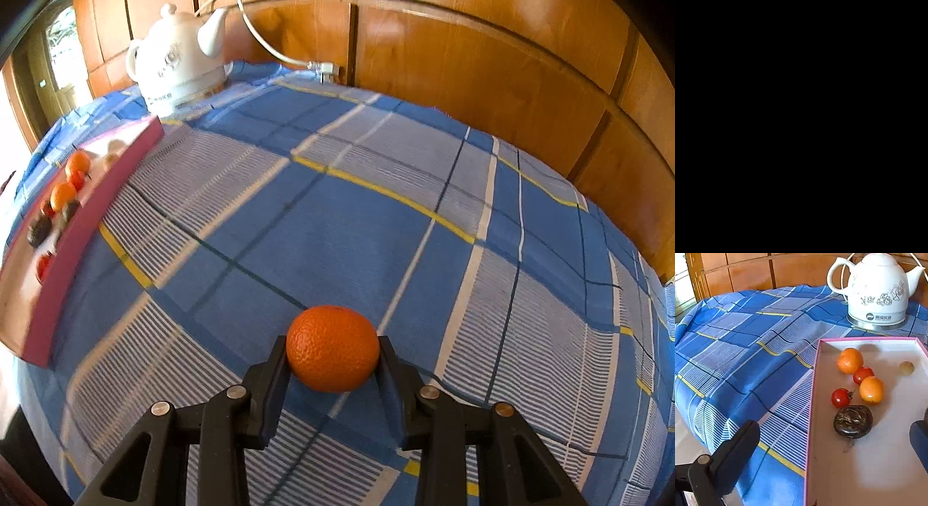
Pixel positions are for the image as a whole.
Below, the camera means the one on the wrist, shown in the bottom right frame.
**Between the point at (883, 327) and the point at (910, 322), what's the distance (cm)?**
Estimated: 9.1 cm.

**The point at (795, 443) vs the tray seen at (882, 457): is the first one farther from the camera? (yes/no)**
Yes

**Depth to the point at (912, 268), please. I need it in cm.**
About 37.7 cm.

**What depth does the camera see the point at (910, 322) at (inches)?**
Roughly 14.8 in from the viewpoint.

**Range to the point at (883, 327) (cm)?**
36.5 cm.

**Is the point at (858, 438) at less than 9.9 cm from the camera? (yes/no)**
No

